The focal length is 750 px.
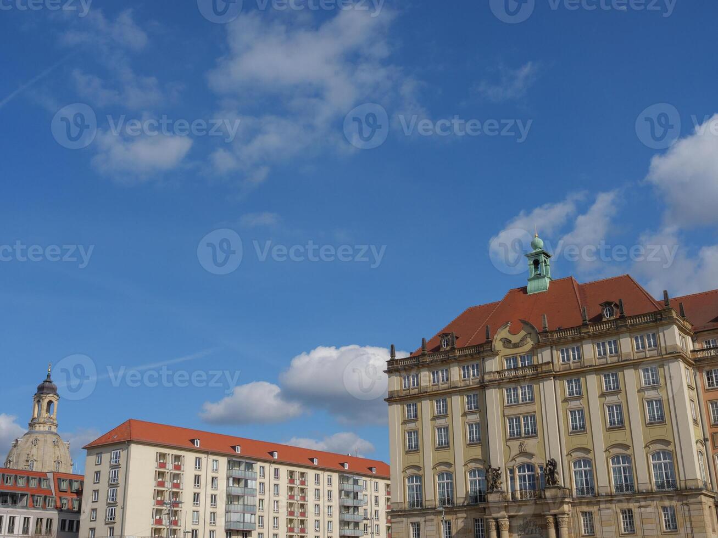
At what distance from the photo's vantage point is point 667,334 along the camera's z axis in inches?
2643

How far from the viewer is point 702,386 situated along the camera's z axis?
69688 millimetres

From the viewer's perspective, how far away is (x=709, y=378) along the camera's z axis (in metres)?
69.6

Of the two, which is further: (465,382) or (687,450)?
(465,382)

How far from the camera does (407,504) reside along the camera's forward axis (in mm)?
77750

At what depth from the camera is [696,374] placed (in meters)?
70.1

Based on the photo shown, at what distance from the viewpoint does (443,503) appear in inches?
2960

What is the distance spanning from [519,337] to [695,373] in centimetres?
1648

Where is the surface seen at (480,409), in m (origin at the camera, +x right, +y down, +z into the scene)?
(12.31, 14.29, 76.38)

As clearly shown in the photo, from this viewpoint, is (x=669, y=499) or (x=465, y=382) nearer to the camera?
(x=669, y=499)

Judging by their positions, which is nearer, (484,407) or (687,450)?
(687,450)

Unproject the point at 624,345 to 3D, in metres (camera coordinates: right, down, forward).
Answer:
(24.42, 7.05, 69.31)

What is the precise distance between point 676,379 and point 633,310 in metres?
8.69

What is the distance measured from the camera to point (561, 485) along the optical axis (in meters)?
68.3

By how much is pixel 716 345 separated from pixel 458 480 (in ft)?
91.3

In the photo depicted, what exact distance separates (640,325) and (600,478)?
14.3 meters

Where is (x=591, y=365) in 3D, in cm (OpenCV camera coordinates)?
(2183, 906, 7075)

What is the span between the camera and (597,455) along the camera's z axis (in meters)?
68.0

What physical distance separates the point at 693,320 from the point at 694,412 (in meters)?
10.9

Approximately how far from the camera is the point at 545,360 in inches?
2896

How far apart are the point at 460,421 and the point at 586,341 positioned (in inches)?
607
